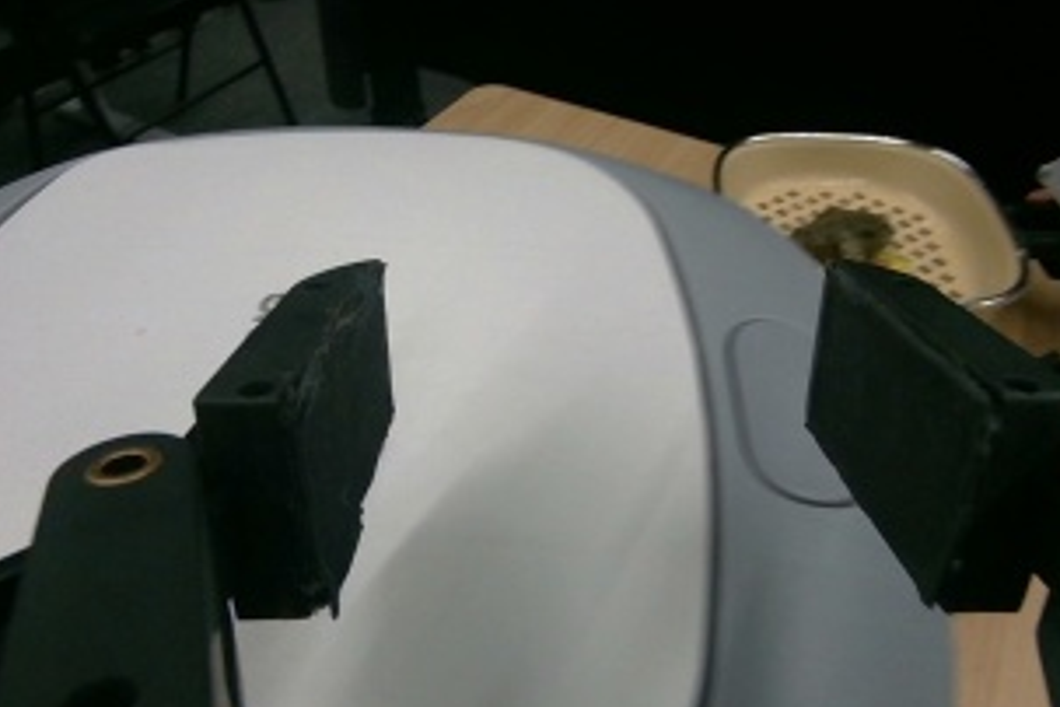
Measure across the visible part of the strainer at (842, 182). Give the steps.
Actual span ≈ 15.2 cm
Edges: (740, 142), (1026, 256)
Span in pixels = √((1026 − 740)² + (256 − 142)²) = 308 px
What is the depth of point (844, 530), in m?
0.12
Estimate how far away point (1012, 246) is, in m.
0.35
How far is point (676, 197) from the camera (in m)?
0.18
